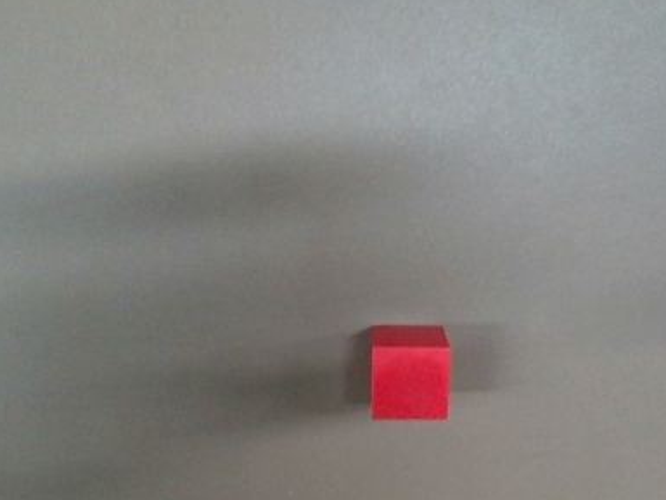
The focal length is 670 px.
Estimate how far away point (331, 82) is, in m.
0.296
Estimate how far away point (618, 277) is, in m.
0.327
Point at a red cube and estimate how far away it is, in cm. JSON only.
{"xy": [410, 355], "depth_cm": 29.8}
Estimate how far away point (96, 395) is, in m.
0.328
